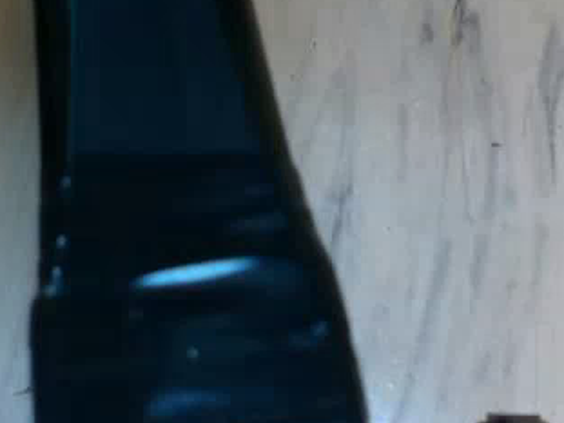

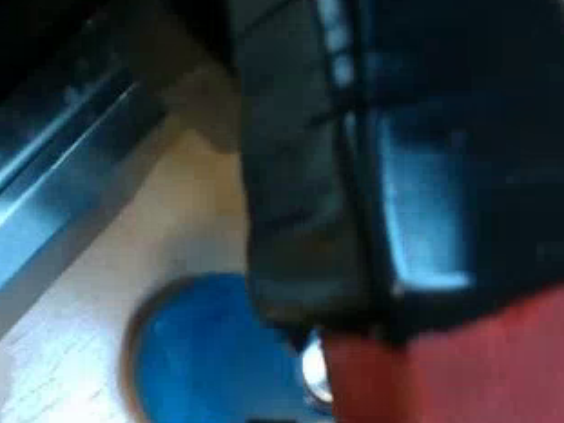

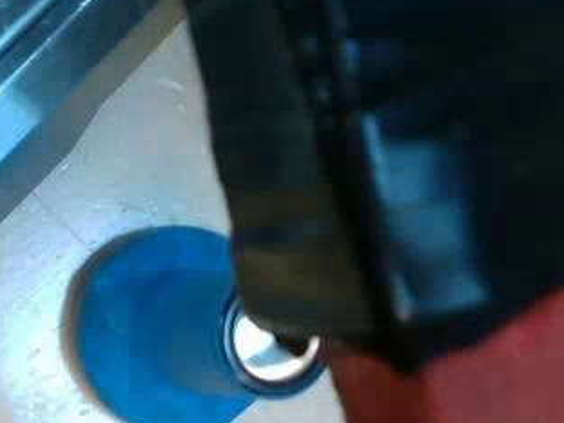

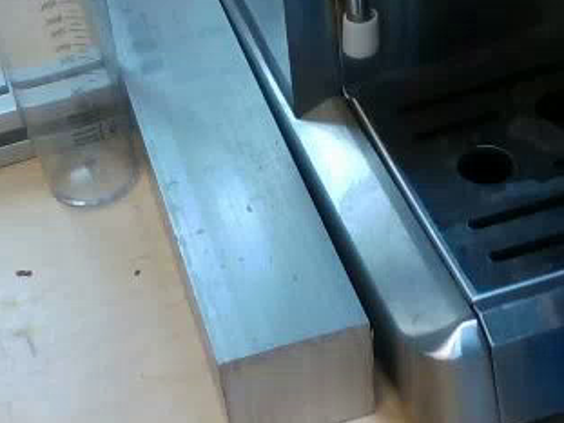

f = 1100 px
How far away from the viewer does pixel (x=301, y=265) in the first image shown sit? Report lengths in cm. Estimated at 9.2 centimeters.
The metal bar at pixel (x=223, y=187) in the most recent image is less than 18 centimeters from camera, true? no
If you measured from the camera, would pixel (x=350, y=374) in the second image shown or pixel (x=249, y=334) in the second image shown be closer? Pixel (x=350, y=374) in the second image shown sits closer.
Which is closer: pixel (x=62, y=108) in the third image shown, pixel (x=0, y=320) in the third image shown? Pixel (x=62, y=108) in the third image shown is closest.
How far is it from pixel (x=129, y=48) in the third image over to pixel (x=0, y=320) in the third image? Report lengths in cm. Just about 7.1 centimeters.
